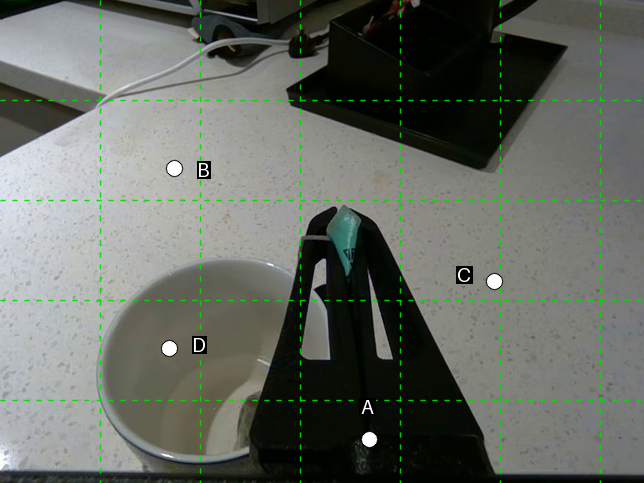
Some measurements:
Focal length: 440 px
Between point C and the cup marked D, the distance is 24.4 cm.
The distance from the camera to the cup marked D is 19.5 cm.
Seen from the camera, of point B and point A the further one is point B.
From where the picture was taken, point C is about 33.5 cm away.
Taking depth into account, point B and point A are 39.7 cm apart.
